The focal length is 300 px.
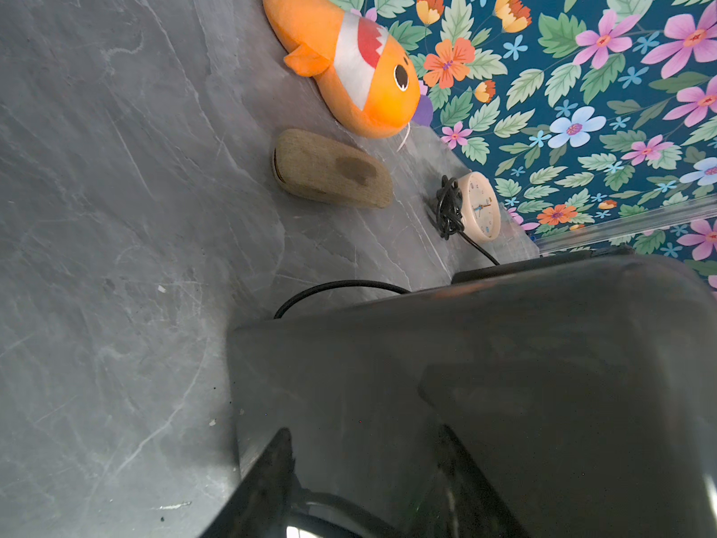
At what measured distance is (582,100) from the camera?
19.57 inches

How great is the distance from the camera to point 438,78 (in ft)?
1.643

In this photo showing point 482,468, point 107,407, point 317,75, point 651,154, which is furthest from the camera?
point 651,154

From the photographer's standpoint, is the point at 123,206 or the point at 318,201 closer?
the point at 123,206

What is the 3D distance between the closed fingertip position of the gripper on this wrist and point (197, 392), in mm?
195

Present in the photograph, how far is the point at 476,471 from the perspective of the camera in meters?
0.072

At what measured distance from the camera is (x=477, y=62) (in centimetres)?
47.1

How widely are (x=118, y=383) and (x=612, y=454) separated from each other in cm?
26.3

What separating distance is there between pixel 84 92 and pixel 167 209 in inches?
3.57

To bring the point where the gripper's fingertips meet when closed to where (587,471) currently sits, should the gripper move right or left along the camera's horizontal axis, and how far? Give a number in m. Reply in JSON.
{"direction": "right", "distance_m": 0.048}

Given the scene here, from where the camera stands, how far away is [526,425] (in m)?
0.074

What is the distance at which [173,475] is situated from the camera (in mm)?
216

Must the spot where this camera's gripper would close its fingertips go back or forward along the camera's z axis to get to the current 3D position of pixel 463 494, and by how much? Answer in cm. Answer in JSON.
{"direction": "back", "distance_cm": 2.7}

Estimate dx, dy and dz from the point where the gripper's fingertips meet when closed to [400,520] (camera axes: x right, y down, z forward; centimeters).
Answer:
(1.1, 3.4, 1.2)

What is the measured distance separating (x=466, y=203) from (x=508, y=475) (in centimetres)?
48.7

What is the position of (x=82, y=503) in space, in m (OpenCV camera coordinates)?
(-0.166, 0.133, 0.186)

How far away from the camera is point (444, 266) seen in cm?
49.8

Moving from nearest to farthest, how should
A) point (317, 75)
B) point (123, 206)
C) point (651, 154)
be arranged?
point (123, 206) < point (317, 75) < point (651, 154)

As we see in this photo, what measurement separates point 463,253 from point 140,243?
0.473m

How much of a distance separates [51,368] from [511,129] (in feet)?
2.248

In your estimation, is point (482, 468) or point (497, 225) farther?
point (497, 225)

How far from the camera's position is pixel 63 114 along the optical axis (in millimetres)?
215

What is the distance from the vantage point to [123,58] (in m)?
0.245

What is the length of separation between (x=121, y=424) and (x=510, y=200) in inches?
31.74

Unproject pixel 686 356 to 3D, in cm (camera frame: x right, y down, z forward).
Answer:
(6.5, 1.6, 5.7)

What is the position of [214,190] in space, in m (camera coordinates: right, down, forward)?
(-0.127, -0.065, 0.273)
